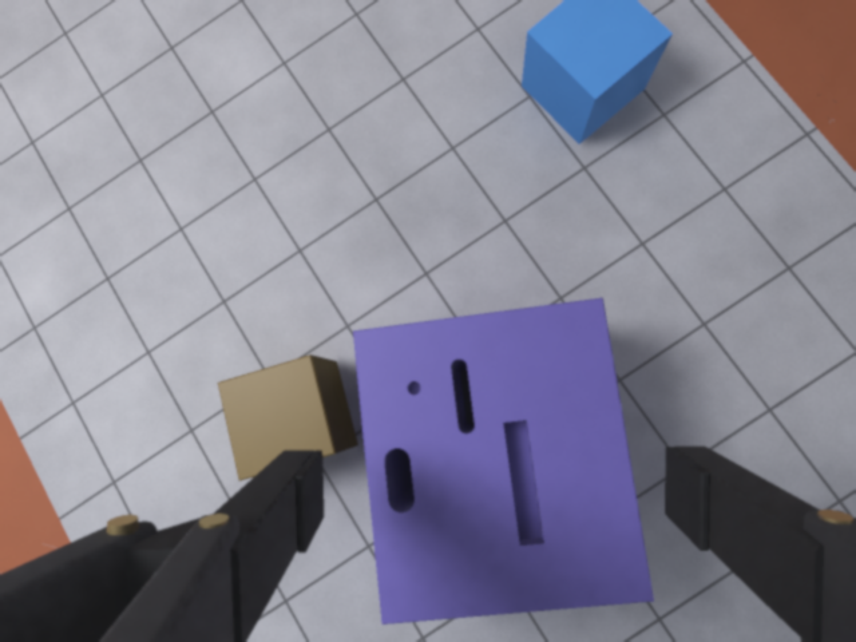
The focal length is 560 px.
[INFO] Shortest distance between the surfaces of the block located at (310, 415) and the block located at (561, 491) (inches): 0.6
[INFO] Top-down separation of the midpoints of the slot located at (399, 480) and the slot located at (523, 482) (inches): 1.5
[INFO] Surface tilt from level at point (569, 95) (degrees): 90
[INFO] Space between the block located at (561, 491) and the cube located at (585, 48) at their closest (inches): 3.1
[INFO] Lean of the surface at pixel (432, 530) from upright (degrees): 90
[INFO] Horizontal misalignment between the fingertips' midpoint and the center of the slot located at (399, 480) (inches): 1.1
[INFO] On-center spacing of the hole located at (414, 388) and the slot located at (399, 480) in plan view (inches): 1.1
